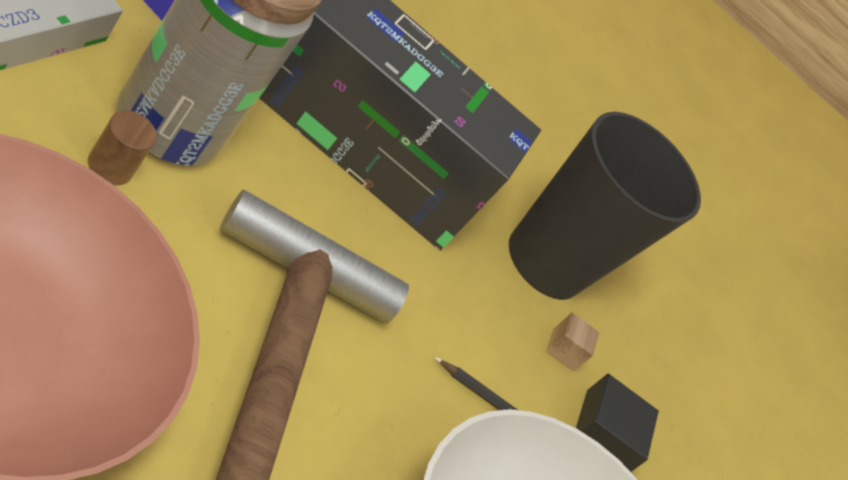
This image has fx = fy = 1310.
### Distance from camera to the cup at (x=599, y=211): does it exceed 170 centimeters? Yes or no?
No.

### For the hammer at (x=293, y=322) and the block at (x=572, y=342), which is farther from the camera?
block

### Find the depth of the box at (x=400, y=114). Use cm.
78.8

### How far back from the lens is the spot at (x=477, y=54), in cm?
99.1

### How far is the spot at (x=647, y=192) from where the picture was taken, in cm?
86.3

### distance from camera to the spot at (x=543, y=303), in cm?
85.9

### Depth to the spot at (x=561, y=65), please. Use cm.
104.9

